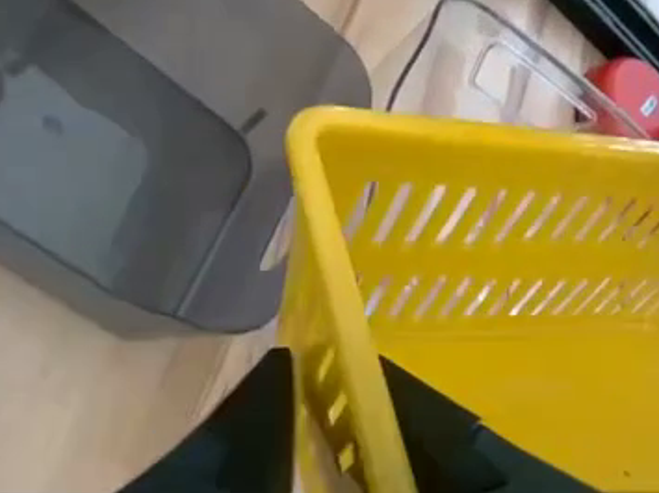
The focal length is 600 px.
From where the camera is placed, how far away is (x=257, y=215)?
303mm

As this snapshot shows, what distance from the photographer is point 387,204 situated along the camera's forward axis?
0.124 metres

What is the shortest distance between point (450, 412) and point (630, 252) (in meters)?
0.104

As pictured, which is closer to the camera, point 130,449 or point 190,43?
point 130,449

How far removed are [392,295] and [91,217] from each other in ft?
0.516

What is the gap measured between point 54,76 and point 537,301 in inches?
8.56

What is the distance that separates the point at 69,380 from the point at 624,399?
0.194 meters

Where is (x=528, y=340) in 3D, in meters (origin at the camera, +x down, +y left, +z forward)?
(0.027, -0.057, 0.180)

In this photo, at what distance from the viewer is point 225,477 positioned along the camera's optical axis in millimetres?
59

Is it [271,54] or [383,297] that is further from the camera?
[271,54]

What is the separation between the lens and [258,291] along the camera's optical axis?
0.957 feet

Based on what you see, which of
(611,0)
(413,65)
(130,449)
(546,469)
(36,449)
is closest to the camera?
(546,469)

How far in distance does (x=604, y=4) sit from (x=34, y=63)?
1.640ft

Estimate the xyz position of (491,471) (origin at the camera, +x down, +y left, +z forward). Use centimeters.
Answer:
(2.4, -1.7, 6.4)

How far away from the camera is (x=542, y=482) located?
2.46 inches

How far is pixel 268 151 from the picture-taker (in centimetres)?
31.7

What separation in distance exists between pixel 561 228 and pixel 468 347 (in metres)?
0.043

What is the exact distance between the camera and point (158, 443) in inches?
9.59

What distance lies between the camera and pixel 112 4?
28.4cm

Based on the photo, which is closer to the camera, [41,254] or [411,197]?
[411,197]

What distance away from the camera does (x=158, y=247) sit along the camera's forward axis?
26.6 cm

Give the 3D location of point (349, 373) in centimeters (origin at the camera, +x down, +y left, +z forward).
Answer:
(1.7, -0.3, 8.1)

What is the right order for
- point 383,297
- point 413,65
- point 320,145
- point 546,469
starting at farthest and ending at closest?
point 413,65 > point 383,297 > point 320,145 > point 546,469
